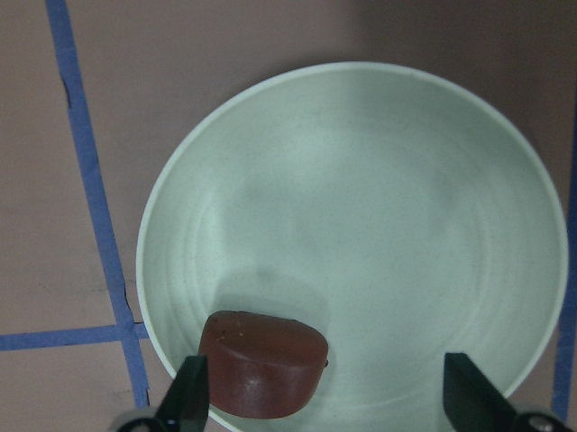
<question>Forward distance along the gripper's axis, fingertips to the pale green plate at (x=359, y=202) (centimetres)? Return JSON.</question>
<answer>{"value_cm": 5.4}</answer>
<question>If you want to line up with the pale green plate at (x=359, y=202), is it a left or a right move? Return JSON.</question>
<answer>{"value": "right"}</answer>
